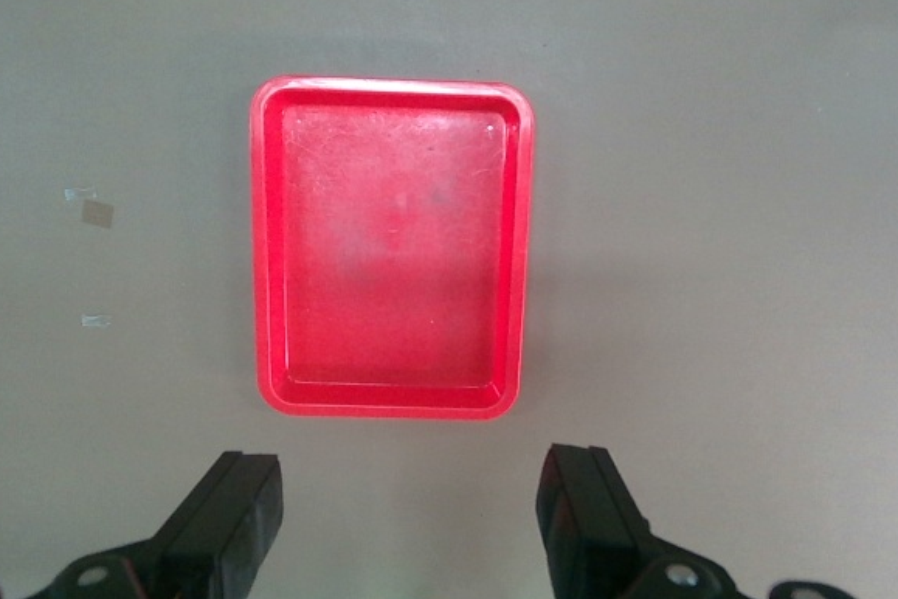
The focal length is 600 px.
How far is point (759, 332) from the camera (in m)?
0.632
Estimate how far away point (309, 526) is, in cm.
66.9
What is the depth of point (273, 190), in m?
0.581
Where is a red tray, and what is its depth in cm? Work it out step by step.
Location: (393, 183)
Edges: (384, 415), (393, 81)
Apparent span = sqrt((393 - 384)^2 + (415 - 81)^2) = 334 px
Physical span: about 32.9 cm
Depth = focal length * physical span / apparent span = 600 * 32.9 / 334 = 59.1 cm
